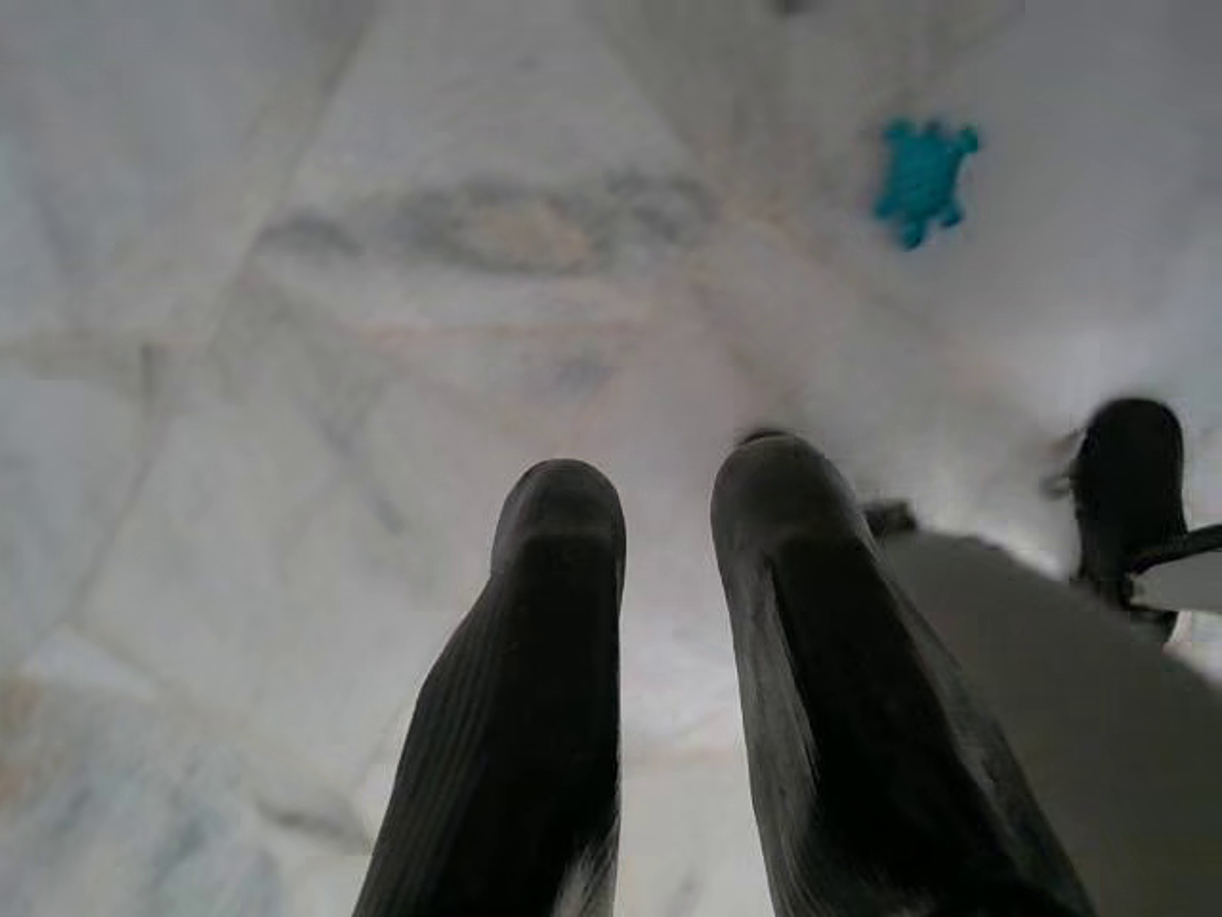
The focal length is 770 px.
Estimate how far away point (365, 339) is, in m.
0.64
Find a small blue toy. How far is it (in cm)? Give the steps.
Pixel: (927, 157)
Edge pixels: (918, 245), (935, 122)
Size in the image = sqrt((935 - 918)^2 + (245 - 122)^2) = 124 px
Physical size ≈ 8.8 cm
Distance = focal length * physical size / size in the image = 770 * 8.8 / 124 = 54.6 cm
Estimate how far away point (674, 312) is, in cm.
60.9
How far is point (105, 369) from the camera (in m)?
0.68
